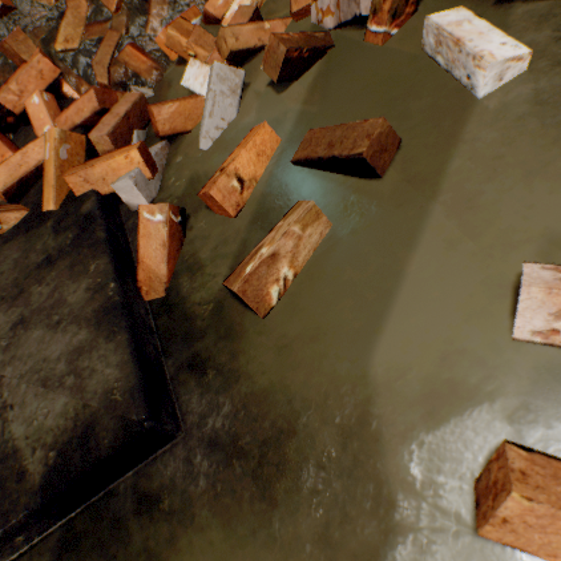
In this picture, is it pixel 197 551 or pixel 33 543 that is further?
pixel 33 543

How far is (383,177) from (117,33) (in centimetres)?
168

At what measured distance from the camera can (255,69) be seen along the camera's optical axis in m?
1.70

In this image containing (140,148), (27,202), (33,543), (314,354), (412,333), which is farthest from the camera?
(27,202)

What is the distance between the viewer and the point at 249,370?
106cm

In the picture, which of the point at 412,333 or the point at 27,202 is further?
the point at 27,202

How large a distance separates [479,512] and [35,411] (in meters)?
1.11

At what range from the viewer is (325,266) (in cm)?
110

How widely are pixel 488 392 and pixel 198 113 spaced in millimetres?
1455

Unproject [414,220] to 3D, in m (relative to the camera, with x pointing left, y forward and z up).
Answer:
(-0.33, 1.03, 0.15)

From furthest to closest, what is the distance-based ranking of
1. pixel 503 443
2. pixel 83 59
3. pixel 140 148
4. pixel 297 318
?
pixel 83 59, pixel 140 148, pixel 297 318, pixel 503 443

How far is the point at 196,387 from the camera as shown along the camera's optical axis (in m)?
1.12

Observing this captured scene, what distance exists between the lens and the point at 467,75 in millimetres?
1122

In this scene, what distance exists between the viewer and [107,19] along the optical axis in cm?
211

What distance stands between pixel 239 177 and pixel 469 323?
819mm

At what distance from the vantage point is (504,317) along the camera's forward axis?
0.83 metres

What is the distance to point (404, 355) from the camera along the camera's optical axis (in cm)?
89

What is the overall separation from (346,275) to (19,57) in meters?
1.99

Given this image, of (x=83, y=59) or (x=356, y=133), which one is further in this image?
(x=83, y=59)

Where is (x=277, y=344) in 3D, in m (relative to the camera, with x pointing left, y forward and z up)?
(0.01, 1.06, -0.16)

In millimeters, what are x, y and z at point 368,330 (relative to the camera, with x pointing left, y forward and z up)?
(-201, 957, -113)

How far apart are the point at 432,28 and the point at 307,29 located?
0.61 metres

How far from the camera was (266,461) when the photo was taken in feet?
3.05
